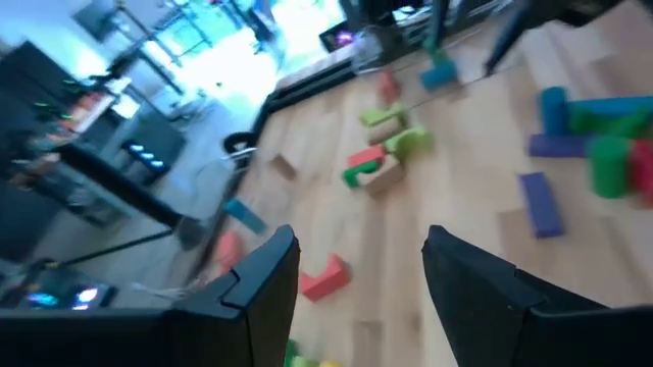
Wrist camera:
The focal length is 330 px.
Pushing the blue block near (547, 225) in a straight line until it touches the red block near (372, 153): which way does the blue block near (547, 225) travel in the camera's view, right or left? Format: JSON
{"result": "left"}
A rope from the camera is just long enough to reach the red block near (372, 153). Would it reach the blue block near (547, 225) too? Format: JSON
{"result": "yes"}
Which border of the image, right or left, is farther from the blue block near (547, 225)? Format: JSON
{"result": "left"}
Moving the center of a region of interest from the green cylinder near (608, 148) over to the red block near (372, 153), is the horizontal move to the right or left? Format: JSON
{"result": "left"}
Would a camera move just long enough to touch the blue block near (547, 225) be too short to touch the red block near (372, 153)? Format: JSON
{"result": "yes"}
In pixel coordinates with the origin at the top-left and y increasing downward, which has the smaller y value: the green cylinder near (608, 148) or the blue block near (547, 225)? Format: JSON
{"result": "the green cylinder"}
